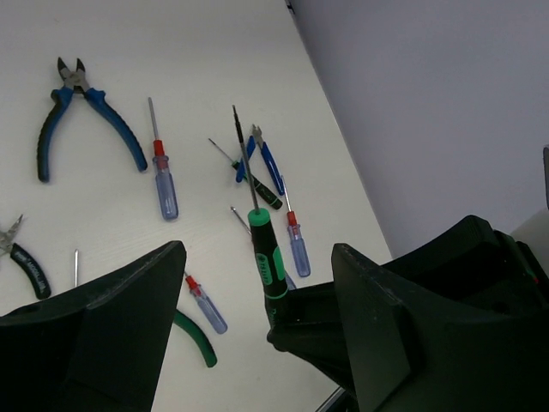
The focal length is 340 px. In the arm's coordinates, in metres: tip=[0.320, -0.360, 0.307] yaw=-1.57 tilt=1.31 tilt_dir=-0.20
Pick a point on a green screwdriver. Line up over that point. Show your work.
Green screwdriver: at (269, 262)
Going straight down, the gripper lands at: (258, 249)
Gap right in the picture ≈ 0.009 m
Gap up in the picture ≈ -0.003 m
Picture right, in the arm's axes = (cos(yaw), sin(yaw)) = (cos(-1.57), sin(-1.57)) = (0.001, -1.000)
Picture up, in the arm's axes = (-sin(yaw), cos(yaw)) = (1.000, 0.001)
Move = gap right · picture right + gap up · picture up = 0.009 · (0.001, -1.000) + (-0.003) · (1.000, 0.001) = (-0.003, -0.009) m
New position = tip + move = (0.320, -0.360) + (-0.003, -0.009) = (0.317, -0.369) m
Length of the move = √((-0.003)² + (-0.009)²) = 0.009 m
Lined up before the move (within 0.02 m)? 0.009 < 0.02, so yes
